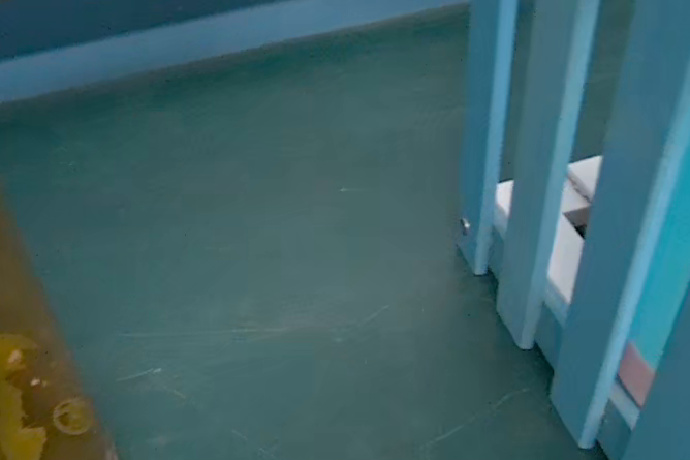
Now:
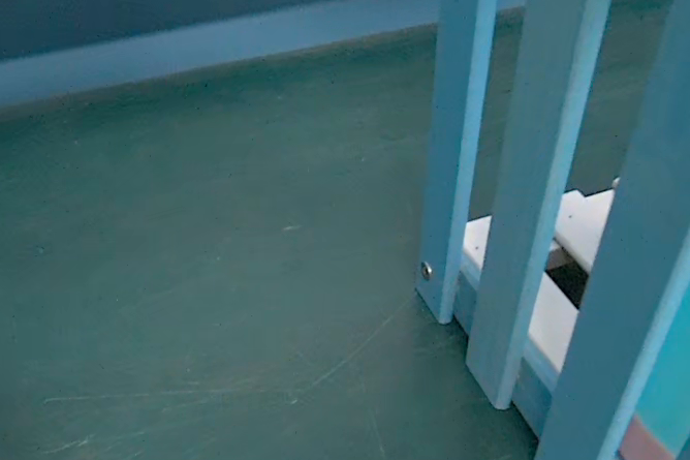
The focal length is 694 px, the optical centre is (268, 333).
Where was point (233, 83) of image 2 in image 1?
[300, 58]
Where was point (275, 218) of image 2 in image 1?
[331, 181]
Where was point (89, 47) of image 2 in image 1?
[170, 27]
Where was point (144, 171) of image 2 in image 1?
[216, 139]
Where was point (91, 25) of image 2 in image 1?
[172, 6]
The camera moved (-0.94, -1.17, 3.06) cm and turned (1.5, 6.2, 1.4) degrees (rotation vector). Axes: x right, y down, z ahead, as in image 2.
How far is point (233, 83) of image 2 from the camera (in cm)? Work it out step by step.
In image 1: (300, 58)
Lens distortion: small, but non-square pixels can throw off triangulation
Estimated depth ≈ 34.6 cm
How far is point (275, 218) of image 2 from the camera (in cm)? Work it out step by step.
In image 1: (331, 181)
Lens distortion: small, but non-square pixels can throw off triangulation
Estimated depth ≈ 27.6 cm
